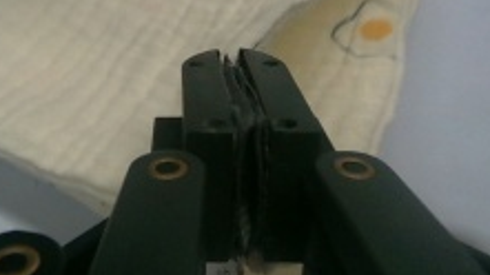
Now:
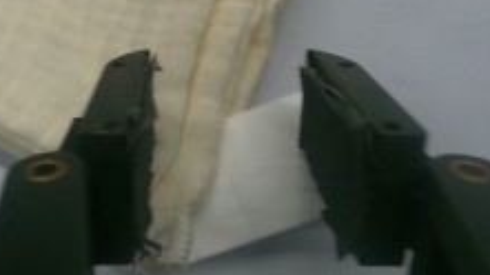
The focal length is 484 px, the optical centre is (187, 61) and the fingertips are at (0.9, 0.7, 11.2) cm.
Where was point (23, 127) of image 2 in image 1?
[107, 182]
